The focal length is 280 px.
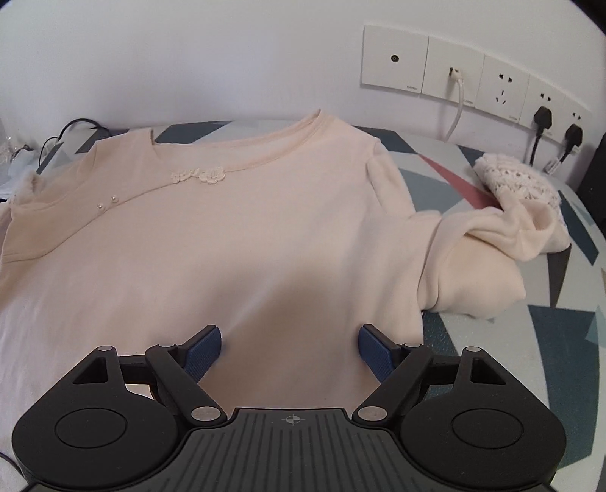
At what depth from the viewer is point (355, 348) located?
0.147m

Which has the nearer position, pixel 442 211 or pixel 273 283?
pixel 273 283

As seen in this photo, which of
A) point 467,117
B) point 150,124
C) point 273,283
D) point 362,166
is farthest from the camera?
point 150,124

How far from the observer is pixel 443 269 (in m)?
0.145

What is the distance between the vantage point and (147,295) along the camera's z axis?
0.177 metres

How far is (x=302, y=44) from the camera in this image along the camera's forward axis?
0.942 ft

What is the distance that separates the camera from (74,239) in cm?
21.1

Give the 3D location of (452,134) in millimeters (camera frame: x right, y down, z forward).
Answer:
(244, -191, 339)

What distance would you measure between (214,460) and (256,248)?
16.7cm

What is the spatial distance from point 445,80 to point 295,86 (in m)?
0.211

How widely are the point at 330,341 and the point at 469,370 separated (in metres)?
0.092

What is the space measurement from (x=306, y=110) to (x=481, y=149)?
280 mm

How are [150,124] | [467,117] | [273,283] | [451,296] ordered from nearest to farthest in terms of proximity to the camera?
[451,296]
[273,283]
[467,117]
[150,124]

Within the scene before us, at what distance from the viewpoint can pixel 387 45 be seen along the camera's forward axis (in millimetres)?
267

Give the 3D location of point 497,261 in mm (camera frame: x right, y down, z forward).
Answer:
(131, -1, 143)

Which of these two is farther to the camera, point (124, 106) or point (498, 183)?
point (124, 106)

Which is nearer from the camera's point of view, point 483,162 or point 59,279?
point 59,279

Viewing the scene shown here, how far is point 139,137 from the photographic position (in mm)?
288

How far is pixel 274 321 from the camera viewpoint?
0.531 feet

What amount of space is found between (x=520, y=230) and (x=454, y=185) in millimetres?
122

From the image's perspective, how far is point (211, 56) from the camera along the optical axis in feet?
0.978

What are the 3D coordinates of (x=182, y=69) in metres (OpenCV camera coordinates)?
(-0.150, -0.274, 0.314)

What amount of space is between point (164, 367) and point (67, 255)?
0.682ft
